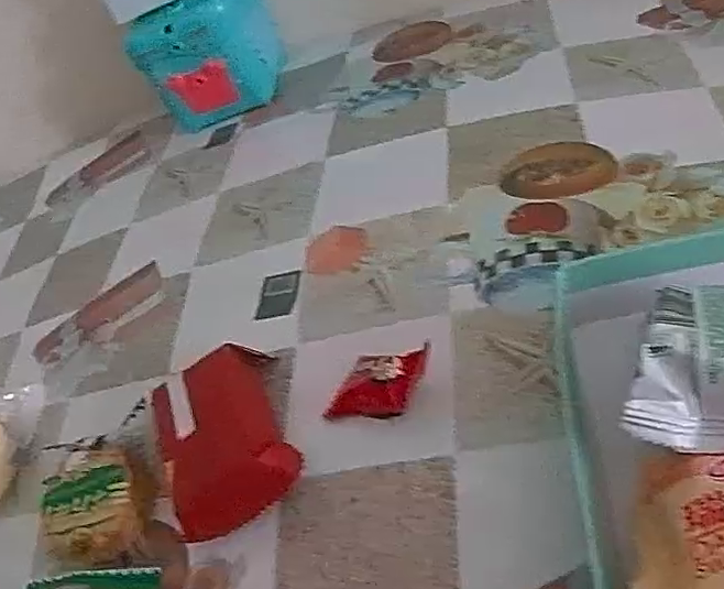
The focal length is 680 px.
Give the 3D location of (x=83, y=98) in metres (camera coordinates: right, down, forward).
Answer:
(-0.232, -0.167, 0.510)

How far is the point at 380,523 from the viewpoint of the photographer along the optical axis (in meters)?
0.21

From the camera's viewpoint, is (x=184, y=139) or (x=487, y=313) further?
(x=184, y=139)

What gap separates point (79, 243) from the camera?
0.42 metres

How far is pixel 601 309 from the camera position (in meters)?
0.22

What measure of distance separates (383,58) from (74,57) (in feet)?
0.83

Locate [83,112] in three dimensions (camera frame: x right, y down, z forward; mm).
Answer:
(-234, -157, 518)

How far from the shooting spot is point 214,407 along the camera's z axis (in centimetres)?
24.1

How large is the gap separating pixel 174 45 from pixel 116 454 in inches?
10.03

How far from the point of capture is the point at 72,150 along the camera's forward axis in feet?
1.74

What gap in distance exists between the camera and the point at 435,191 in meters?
0.31

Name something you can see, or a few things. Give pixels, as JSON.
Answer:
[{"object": "tray", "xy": [598, 517]}]

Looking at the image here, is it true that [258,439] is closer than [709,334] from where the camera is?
No

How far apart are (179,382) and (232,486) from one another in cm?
5.6

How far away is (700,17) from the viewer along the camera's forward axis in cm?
34.3

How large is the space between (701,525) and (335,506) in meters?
0.13

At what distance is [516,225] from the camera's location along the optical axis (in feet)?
0.92
